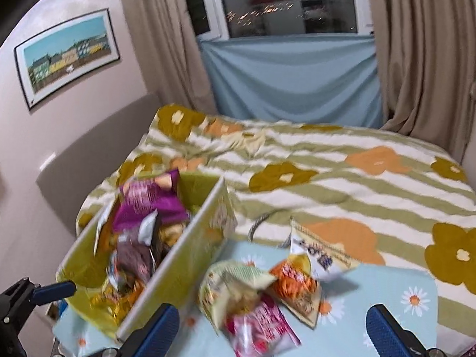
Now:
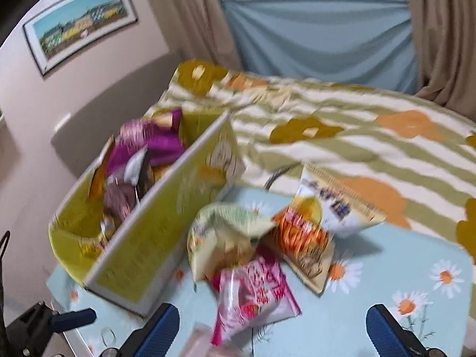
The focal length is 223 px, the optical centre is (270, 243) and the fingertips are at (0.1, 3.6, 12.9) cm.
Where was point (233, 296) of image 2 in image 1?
[247, 336]
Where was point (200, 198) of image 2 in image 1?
[205, 255]
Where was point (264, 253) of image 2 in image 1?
[265, 300]
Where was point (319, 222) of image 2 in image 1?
[309, 272]
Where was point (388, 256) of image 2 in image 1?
[365, 290]
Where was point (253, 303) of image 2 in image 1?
[264, 340]
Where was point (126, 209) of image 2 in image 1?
[143, 267]
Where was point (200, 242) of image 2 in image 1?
[216, 295]
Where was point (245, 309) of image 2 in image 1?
[259, 345]
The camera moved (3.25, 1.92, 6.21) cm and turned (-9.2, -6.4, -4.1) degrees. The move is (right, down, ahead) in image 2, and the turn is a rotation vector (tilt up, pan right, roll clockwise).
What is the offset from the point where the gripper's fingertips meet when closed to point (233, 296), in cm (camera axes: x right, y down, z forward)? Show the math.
Same point in image 1: (247, 336)
Lens distortion: small
Without the rotation = (247, 336) rotated by (9.2, 6.4, 4.1) degrees = (268, 295)
Parallax in x = 268 − 233 = 35 px
Pixels from centre = 268 − 270 = -2 px
Depth = (focal length × move right − pixels from centre × move ahead) ÷ parallax = (223 × 3.25 − (-2) × 6.21) ÷ 35 = (724.75 − (-12.42)) ÷ 35 = 737.17 ÷ 35 = 21.1 cm
Right of the camera ≈ -3.7 cm
Down from the camera ≈ 5.2 cm
From the fingertips = (right, down, depth) − fingertips = (-3.7, 5.2, 21.1) − (0.1, 3.6, 12.9) = (-3.8, 1.6, 8.2) cm
Between the fingers? no
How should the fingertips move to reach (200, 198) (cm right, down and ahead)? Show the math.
Same point in image 1: (205, 255)
Lens distortion: small
Without the rotation = (205, 255) rotated by (9.2, 6.4, 4.1) degrees = (232, 216)
Parallax in x = 232 − 200 = 32 px
Pixels from centre = 232 − 270 = -38 px
Depth = (focal length × move right − pixels from centre × move ahead) ÷ parallax = (223 × 3.25 − (-38) × 6.21) ÷ 32 = (724.75 − (-235.98)) ÷ 32 = 960.73 ÷ 32 = 30.0 cm
Right of the camera ≈ -9.9 cm
Down from the camera ≈ -6.4 cm
From the fingertips = (right, down, depth) − fingertips = (-9.9, -6.4, 30.0) − (0.1, 3.6, 12.9) = (-10.0, -10.0, 17.1) cm
Between the fingers? no
